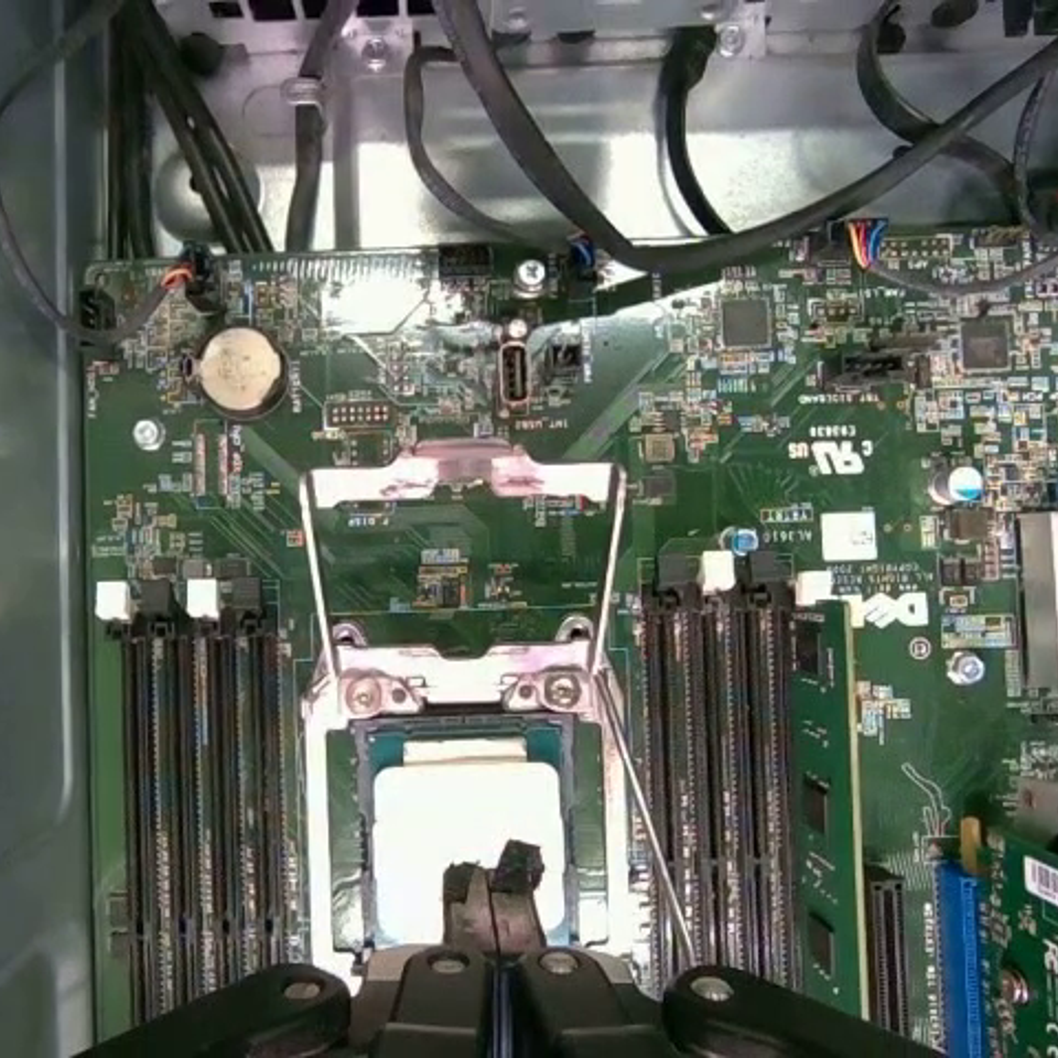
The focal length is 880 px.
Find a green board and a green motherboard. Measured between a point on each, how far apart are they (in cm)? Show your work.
Green board: pixel (695, 386), depth ~ 21.4 cm
Green motherboard: pixel (735, 494), depth ~ 21.3 cm
Difference in the image plane ~ 2.8 cm
Depth difference = 21.4 - 21.3 = 0.1 cm
Distance = sqrt(difference in the image plane**2 + depth difference**2) = sqrt(2.8**2 + 0.1**2) = 2.8 cm
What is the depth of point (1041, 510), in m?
0.210
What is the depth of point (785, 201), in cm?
22.9
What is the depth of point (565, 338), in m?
0.215
